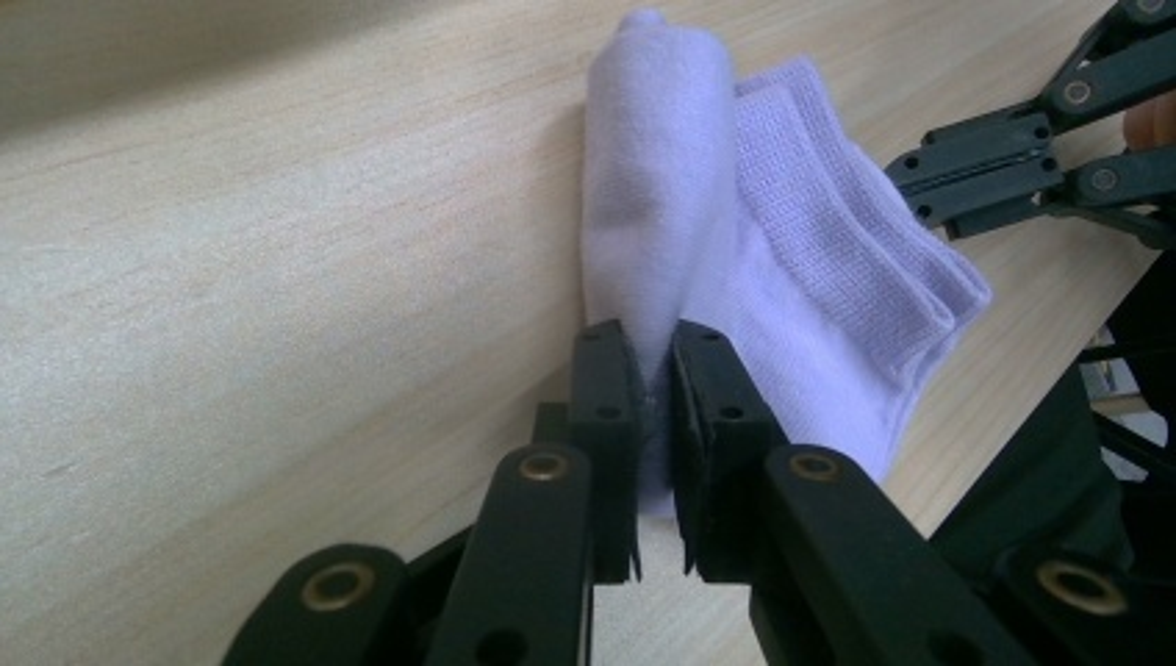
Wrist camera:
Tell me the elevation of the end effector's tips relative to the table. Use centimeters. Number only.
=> 1.6
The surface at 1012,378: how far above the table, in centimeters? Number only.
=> 0.0
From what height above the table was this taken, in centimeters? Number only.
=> 11.5
